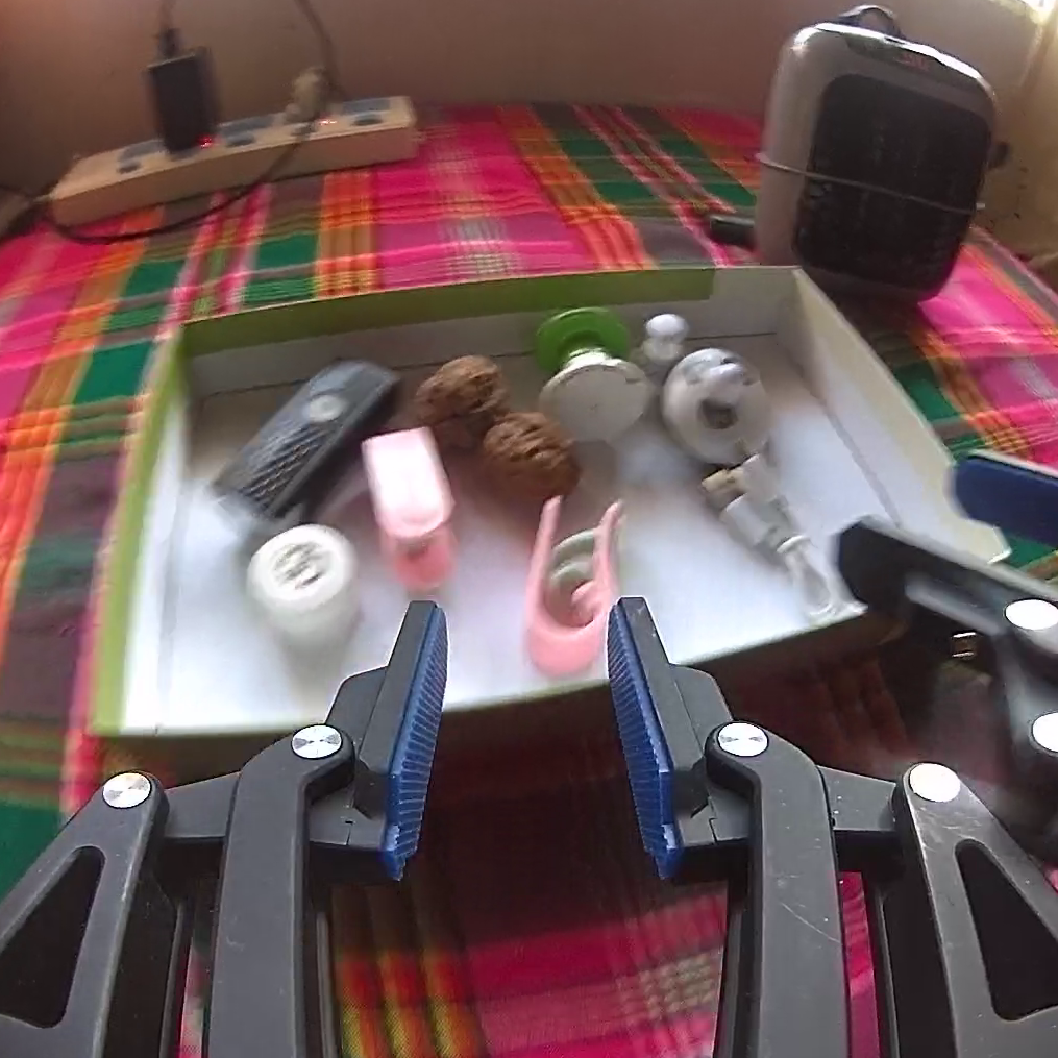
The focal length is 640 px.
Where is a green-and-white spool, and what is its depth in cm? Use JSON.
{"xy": [588, 369], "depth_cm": 19.0}
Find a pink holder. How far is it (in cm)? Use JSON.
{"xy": [408, 511], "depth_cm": 16.1}
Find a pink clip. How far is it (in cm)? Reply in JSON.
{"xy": [568, 590], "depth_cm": 16.4}
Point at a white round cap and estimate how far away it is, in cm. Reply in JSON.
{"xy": [303, 579], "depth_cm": 15.1}
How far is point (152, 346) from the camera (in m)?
0.24
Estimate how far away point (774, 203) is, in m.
0.27
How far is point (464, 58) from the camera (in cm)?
43.8
